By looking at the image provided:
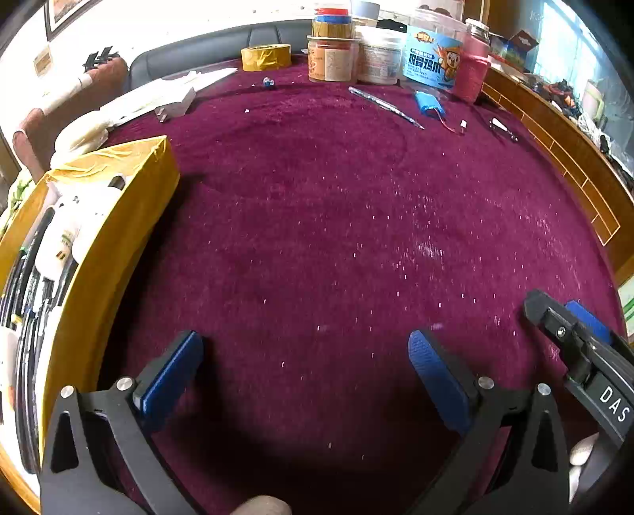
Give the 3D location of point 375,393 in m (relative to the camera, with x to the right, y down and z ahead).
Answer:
(0.032, 0.061, 0.097)

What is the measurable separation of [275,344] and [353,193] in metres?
0.114

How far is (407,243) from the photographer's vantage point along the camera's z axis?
0.143 meters

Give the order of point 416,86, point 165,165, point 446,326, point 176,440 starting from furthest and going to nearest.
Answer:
point 416,86 > point 165,165 > point 446,326 > point 176,440

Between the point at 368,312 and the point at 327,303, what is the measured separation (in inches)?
0.85

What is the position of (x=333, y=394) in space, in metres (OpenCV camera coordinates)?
(0.013, 0.060, 0.097)

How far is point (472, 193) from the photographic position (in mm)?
172

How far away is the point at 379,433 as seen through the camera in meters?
0.086

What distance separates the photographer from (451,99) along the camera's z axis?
11.92 inches

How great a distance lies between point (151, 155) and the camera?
132mm

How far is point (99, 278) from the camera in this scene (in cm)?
9.7

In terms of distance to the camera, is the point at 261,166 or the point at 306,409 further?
the point at 261,166

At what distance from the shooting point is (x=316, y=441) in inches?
3.36

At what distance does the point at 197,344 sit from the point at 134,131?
0.344m

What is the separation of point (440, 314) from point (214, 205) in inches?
6.29

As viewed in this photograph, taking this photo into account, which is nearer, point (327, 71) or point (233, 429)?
point (233, 429)

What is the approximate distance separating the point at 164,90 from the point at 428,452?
0.613m

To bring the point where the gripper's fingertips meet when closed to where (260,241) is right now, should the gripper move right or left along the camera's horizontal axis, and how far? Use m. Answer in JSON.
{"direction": "left", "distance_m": 0.026}

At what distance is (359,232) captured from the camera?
147mm

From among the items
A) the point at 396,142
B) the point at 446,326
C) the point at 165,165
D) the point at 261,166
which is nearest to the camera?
the point at 446,326

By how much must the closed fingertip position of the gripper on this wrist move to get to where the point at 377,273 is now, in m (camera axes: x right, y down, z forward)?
(0.040, -0.028, 0.001)

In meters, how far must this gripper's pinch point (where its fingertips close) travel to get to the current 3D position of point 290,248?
0.044

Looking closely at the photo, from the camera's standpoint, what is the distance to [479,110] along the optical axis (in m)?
0.291

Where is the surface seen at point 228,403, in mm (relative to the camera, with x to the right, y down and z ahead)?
(-35, 65, 94)

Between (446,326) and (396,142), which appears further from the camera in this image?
(396,142)

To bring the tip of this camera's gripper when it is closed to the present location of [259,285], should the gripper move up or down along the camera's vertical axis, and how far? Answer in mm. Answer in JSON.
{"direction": "up", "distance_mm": 22}

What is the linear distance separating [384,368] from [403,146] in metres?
0.199
